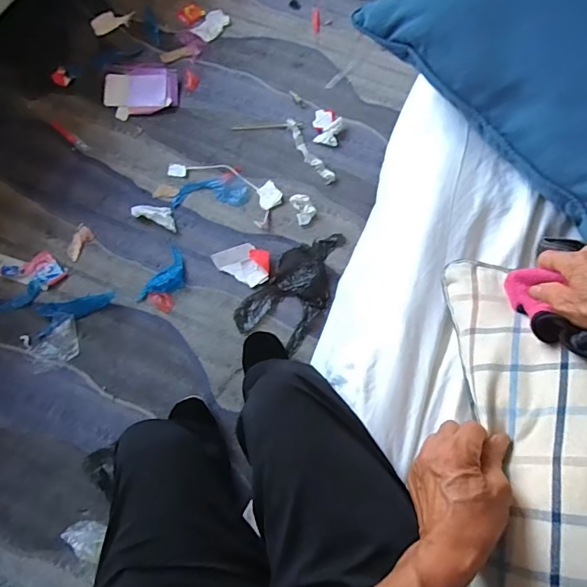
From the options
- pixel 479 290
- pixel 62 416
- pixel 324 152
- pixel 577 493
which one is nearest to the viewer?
pixel 577 493

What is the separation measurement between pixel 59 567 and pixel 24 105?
100.7cm

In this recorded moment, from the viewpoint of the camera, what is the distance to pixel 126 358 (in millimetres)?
977

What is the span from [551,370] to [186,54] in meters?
1.174

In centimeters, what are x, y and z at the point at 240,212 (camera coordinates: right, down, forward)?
(-12.7, -19.2, 110.0)

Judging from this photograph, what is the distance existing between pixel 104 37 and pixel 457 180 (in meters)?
1.044

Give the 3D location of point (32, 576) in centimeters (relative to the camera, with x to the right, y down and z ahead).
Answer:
(-45.3, 49.0, 80.1)

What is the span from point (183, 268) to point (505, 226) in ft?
2.288

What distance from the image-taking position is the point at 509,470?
383 millimetres

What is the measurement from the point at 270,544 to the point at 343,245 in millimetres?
748

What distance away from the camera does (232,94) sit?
1197 mm

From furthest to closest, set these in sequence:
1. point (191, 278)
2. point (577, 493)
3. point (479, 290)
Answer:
1. point (191, 278)
2. point (479, 290)
3. point (577, 493)

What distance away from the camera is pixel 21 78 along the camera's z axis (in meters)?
1.103

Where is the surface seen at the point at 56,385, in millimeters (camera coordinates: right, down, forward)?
(-482, 186, 936)

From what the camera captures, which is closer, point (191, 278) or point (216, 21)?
point (191, 278)

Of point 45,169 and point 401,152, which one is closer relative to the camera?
point 401,152

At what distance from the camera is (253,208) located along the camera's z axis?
3.631ft

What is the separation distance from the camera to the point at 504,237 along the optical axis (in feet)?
1.829

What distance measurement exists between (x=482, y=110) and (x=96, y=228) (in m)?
0.835

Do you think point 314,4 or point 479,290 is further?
point 314,4

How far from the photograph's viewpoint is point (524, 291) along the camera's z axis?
1.506 ft

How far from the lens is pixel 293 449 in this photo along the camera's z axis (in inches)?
18.00

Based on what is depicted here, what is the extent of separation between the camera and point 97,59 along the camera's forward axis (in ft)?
3.793
